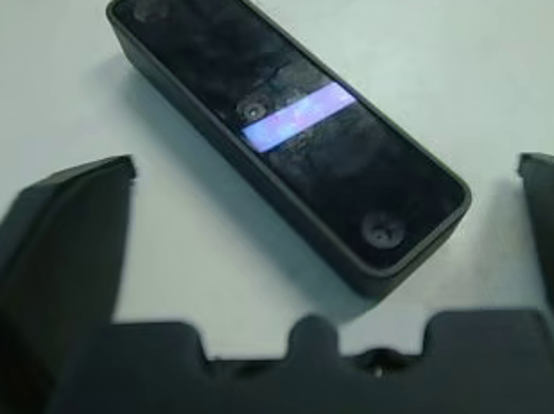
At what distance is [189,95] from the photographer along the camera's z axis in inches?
4.54

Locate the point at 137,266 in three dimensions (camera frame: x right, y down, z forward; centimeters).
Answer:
(-2.9, 1.2, 11.3)

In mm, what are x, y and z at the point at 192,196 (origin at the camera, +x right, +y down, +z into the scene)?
(-19, -2, 120)

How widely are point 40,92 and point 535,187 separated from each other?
0.118 m

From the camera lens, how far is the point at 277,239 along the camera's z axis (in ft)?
0.374

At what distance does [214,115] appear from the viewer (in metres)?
0.112

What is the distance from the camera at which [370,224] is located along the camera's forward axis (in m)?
0.098

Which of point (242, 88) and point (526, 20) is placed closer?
point (242, 88)

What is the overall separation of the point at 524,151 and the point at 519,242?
0.024 meters

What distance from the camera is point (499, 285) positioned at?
106 mm

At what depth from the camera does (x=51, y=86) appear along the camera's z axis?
0.450 ft

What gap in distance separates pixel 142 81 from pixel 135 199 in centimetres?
3.4

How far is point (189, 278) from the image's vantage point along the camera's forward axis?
4.38 inches

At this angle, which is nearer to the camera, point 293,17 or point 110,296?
point 110,296

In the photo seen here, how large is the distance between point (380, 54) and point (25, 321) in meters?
0.103

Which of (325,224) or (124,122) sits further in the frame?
(124,122)

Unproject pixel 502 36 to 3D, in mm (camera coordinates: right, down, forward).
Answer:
(61, -46, 138)

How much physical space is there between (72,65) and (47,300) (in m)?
0.076

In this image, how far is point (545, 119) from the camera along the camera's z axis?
0.125 meters

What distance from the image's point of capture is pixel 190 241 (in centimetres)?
11.5

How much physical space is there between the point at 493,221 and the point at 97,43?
109mm
